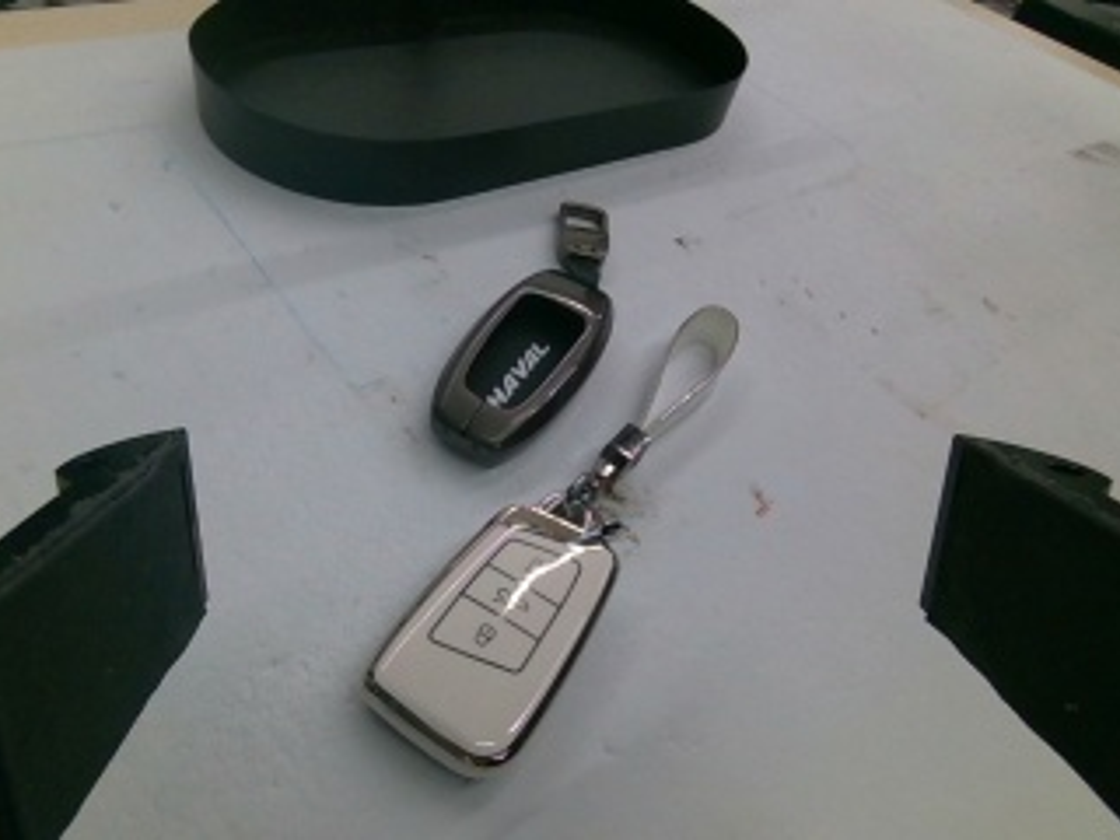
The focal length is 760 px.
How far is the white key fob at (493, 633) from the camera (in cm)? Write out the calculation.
Actual size: about 6.7 cm
Opposite edges: (420, 744), (568, 523)
Apparent size = sqrt((568 - 420)^2 + (744 - 523)^2) = 266 px
Depth = focal length * actual size / apparent size = 760 * 6.7 / 266 = 19.1 cm
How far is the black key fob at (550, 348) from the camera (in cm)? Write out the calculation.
Actual size: about 3.8 cm
Opposite edges: (496, 307), (585, 374)
Apparent size = sqrt((585 - 496)^2 + (374 - 307)^2) = 111 px
Depth = focal length * actual size / apparent size = 760 * 3.8 / 111 = 26.0 cm
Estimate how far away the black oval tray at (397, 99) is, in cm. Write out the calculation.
Actual size: about 25.4 cm
Opposite edges: (201, 101), (729, 101)
Apparent size = 729 - 201 = 528 px
Depth = focal length * actual size / apparent size = 760 * 25.4 / 528 = 36.6 cm
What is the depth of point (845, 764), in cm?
19.3
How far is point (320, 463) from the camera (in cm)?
22.6
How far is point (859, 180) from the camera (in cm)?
40.1
